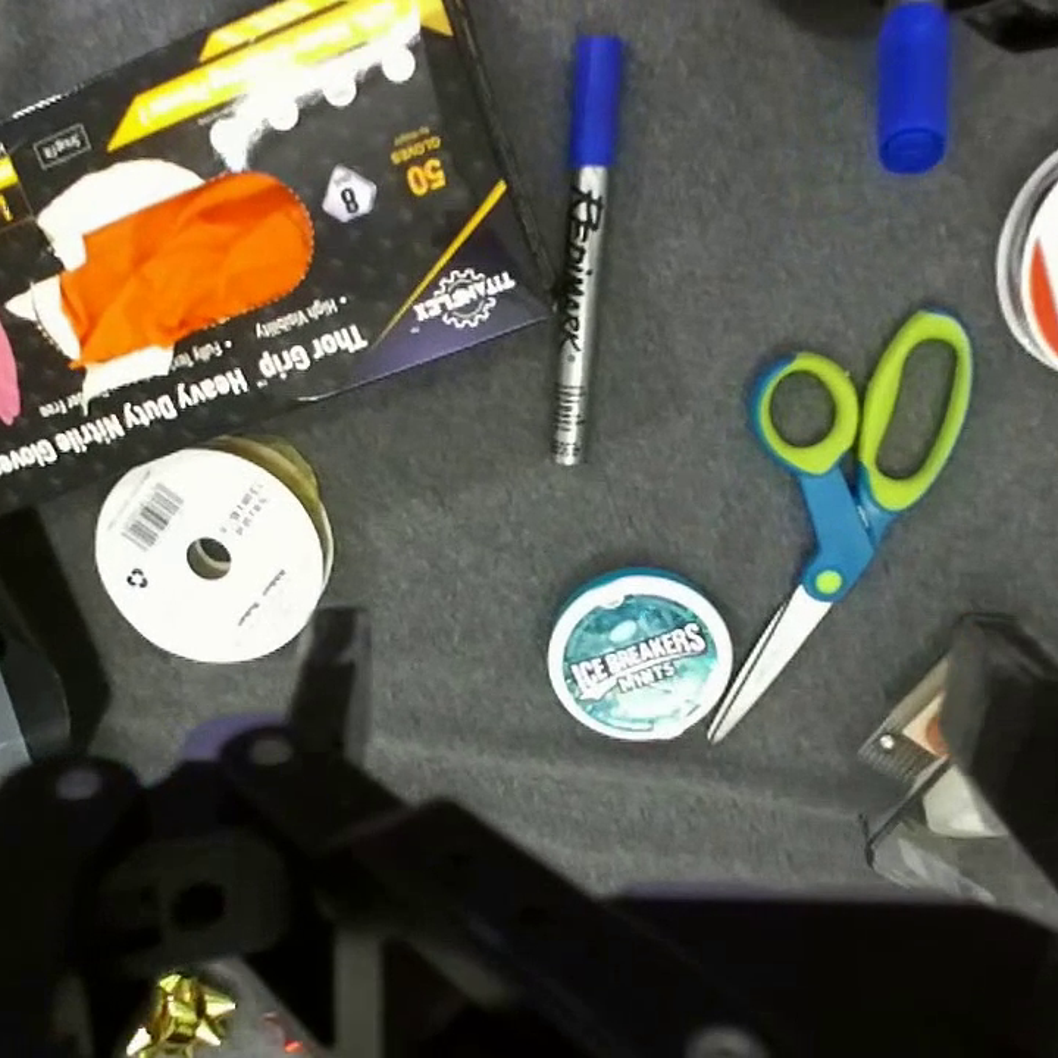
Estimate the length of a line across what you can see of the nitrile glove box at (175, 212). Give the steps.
True span ≈ 12.7 cm
Endpoints: (123, 67), (252, 423)
Span in the image = √((252 - 123)² + (423 - 67)²) = 379 px
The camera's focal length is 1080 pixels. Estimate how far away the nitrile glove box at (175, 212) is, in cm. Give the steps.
Distance from the camera = focal length · true span / span in the image = 1080 · 12.7 / 379 = 36.2 cm
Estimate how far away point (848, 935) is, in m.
0.09
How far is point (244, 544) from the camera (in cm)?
46.1
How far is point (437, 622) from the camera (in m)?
0.49
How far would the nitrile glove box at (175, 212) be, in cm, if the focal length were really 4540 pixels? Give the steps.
Distance from the camera = focal length · true span / span in the image = 4540 · 12.7 / 379 = 152.1 cm
